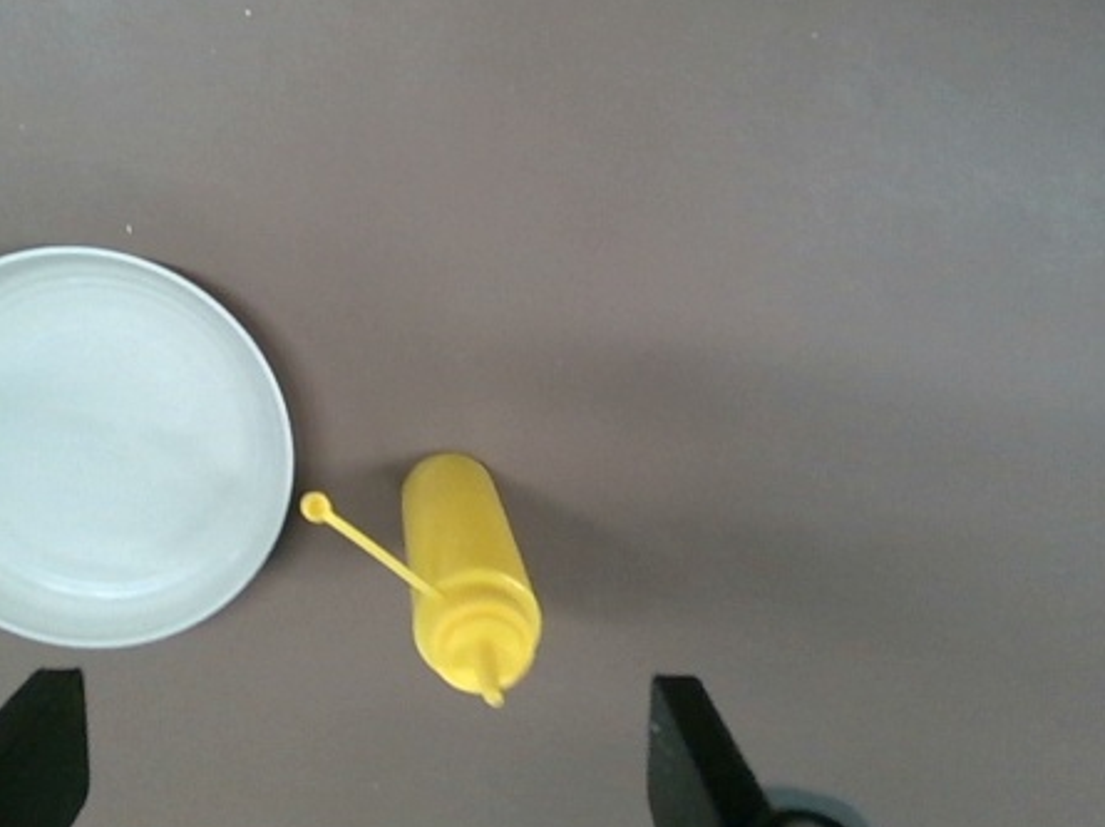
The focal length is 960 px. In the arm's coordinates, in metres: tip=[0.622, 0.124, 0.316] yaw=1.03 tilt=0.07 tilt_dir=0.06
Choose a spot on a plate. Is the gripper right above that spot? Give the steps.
Plate: at (83, 430)
Going straight down, the gripper lands at: (386, 356)
Offset right in the image ≈ -0.150 m
Offset up in the image ≈ -0.034 m
Image right, in the arm's axes = (cos(yaw), sin(yaw)) = (cos(1.03), sin(1.03)) = (0.515, 0.857)
Image up, in the arm's axes = (-sin(yaw), cos(yaw)) = (-0.857, 0.515)
Move = offset right · image right + offset up · image up = -0.150 · (0.515, 0.857) + (-0.034) · (-0.857, 0.515) = (-0.048, -0.146) m
Goal = tip + move = (0.622, 0.124) + (-0.048, -0.146) = (0.574, -0.022) m
Length of the move = √((-0.048)² + (-0.146)²) = 0.154 m
Lined up (within 0.02 m)? 0.154 ≥ 0.02, so no
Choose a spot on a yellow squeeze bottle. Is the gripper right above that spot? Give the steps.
Yellow squeeze bottle: at (475, 609)
Going straight down, the gripper lands at: (386, 356)
Offset right in the image ≈ 0.031 m
Offset up in the image ≈ -0.065 m
Image right, in the arm's axes = (cos(yaw), sin(yaw)) = (cos(1.03), sin(1.03)) = (0.515, 0.857)
Image up, in the arm's axes = (-sin(yaw), cos(yaw)) = (-0.857, 0.515)
Move = offset right · image right + offset up · image up = 0.031 · (0.515, 0.857) + (-0.065) · (-0.857, 0.515) = (0.072, -0.007) m
Goal = tip + move = (0.622, 0.124) + (0.072, -0.007) = (0.694, 0.117) m
Length of the move = √(0.072² + (-0.007)²) = 0.072 m
Lined up (within 0.02 m)? 0.072 ≥ 0.02, so no
